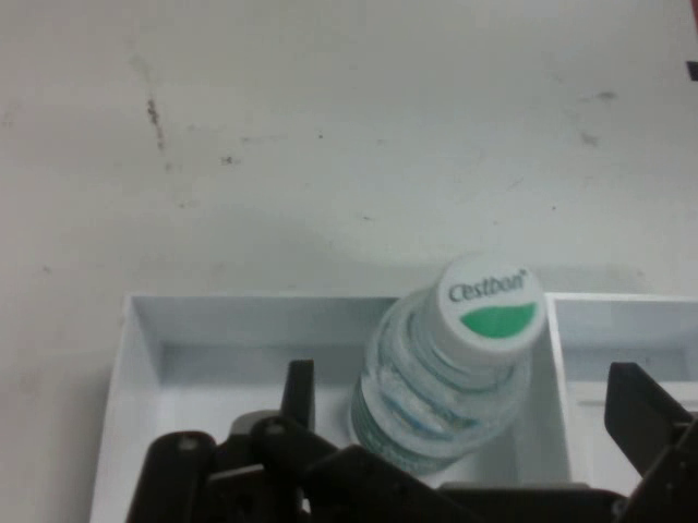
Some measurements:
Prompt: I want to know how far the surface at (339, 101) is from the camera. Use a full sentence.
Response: The camera sees the surface at (339, 101) at a depth of 436 mm.

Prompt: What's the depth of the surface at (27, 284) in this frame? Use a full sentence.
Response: As far as I can tell, the surface at (27, 284) is 374 mm from the camera.

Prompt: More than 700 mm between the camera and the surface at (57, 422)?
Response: no

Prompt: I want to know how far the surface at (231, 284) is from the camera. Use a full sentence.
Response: Along the camera's viewing axis, the surface at (231, 284) is 381 mm out.

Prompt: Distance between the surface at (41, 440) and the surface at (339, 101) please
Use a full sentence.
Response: Measured point to point, the surface at (41, 440) and the surface at (339, 101) are 266 mm apart.

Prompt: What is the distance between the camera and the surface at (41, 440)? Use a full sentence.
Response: The estimated depth of the surface at (41, 440) from the camera is 341 mm.

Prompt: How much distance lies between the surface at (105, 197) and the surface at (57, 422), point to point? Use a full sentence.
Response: Going straight from the surface at (105, 197) to the surface at (57, 422) covers 133 mm.

